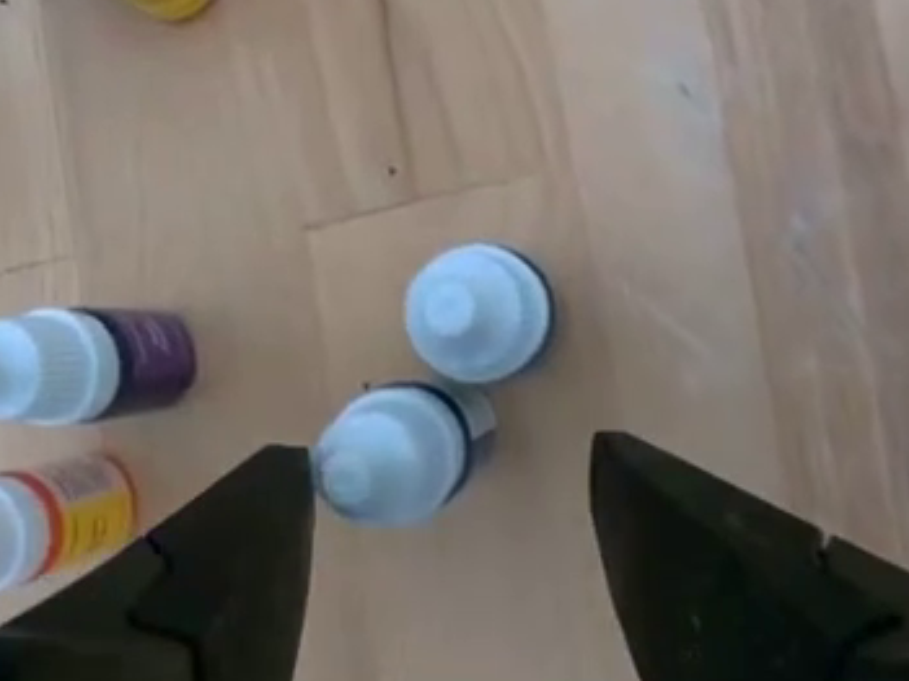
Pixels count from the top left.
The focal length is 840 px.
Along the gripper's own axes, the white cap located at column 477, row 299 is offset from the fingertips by 0.1 cm right, 2.5 cm up and 0.6 cm back.
